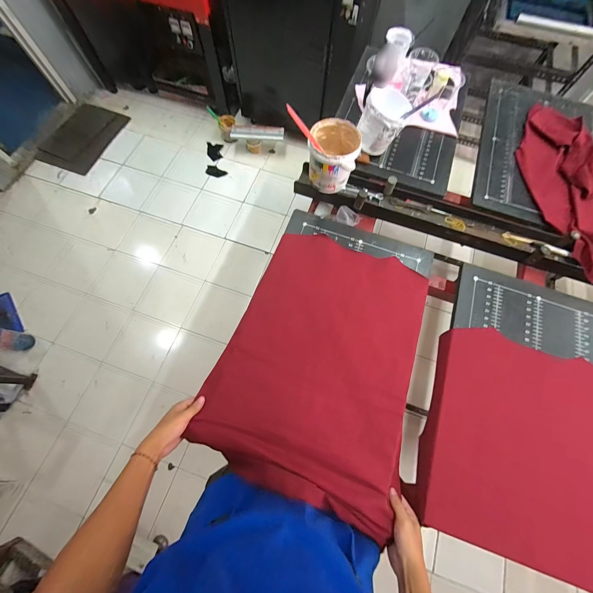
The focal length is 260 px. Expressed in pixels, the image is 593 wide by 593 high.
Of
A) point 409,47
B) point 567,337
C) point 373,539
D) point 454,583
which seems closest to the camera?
point 373,539

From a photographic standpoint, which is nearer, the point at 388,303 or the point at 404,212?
the point at 388,303

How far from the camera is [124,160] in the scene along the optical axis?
2055 millimetres

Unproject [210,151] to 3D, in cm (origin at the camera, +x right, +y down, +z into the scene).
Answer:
(-66.9, -112.5, 203.7)

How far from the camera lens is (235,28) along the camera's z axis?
158.5cm

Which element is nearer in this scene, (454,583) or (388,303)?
(388,303)

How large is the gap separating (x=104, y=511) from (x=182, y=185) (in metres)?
2.020

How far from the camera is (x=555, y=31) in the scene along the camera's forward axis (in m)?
1.262

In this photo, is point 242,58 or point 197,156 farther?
point 197,156

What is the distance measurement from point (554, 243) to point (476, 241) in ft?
0.777

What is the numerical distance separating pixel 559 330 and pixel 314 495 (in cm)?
73.1

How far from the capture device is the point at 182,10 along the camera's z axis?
1.507 meters

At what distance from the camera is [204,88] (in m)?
2.152

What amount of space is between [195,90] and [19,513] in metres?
2.977

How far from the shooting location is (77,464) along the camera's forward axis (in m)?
1.277

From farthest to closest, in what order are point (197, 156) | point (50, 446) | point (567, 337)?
point (197, 156), point (50, 446), point (567, 337)

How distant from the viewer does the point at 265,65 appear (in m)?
1.846

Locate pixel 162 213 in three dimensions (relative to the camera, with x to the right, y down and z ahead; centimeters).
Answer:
(-97.1, -60.4, 190.0)

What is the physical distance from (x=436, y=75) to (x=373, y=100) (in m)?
0.340

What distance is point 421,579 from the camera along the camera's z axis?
441 mm

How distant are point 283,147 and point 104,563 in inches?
92.25

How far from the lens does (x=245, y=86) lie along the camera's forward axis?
1885 mm

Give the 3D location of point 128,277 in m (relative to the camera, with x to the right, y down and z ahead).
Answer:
(-1.090, -0.122, 1.707)
